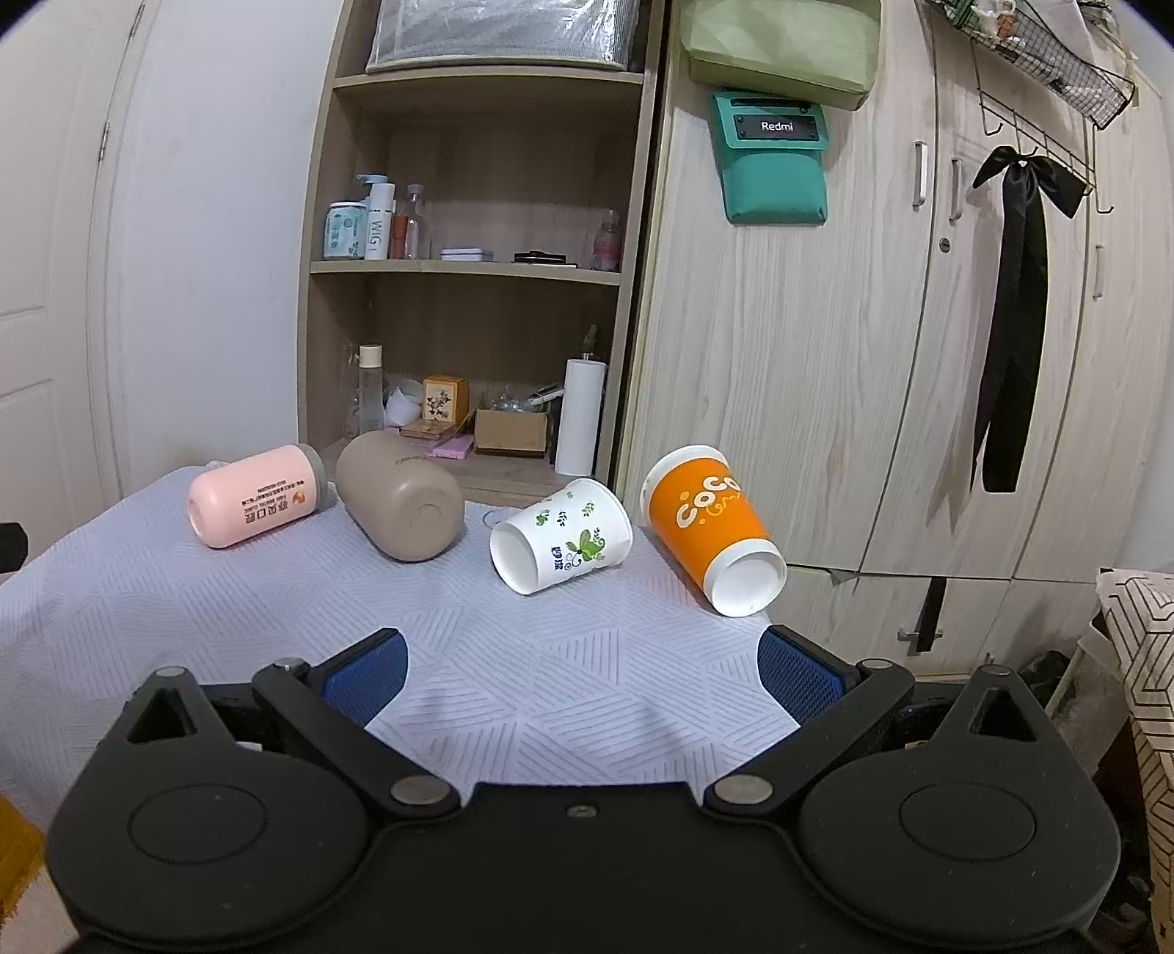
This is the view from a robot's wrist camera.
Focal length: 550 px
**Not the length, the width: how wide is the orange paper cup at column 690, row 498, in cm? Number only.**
6.9

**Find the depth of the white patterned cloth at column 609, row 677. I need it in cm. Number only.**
29.9

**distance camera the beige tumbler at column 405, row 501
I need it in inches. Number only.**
14.1

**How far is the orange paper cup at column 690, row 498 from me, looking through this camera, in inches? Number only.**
16.1

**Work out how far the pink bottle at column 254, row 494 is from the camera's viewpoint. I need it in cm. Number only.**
36.1

